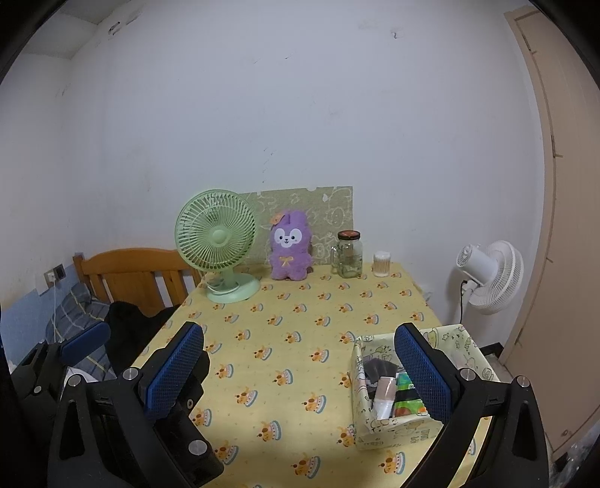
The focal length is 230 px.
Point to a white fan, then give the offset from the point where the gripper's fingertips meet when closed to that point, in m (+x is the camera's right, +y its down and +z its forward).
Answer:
(488, 275), offset (0.672, 0.024, 0.486)

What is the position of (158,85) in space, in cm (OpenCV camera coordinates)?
(-56.5, -69.8, 60.5)

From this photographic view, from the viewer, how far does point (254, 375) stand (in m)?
0.388

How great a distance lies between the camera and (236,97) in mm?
641

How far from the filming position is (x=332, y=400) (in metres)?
0.325

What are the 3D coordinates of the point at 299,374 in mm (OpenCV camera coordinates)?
(3, 211, 387)

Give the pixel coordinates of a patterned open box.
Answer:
[411,390]

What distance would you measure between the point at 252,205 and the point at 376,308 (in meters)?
0.526

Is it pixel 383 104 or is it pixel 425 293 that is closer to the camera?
pixel 383 104

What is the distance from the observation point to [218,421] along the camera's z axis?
28.8cm

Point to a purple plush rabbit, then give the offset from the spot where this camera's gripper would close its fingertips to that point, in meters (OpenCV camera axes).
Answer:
(289,246), offset (-0.028, -0.076, 0.594)

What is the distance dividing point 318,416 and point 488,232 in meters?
0.986

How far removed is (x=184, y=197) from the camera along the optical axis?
0.779m

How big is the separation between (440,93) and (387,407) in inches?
38.22

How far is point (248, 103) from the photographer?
65.0cm

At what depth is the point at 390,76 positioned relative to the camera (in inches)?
22.73

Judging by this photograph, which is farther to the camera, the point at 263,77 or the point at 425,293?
the point at 425,293

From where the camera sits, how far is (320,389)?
1.146 ft

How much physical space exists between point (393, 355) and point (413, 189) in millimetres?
621

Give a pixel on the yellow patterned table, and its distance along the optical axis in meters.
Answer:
[300,323], 0.534 meters

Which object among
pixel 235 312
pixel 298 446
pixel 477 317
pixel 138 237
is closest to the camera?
pixel 298 446
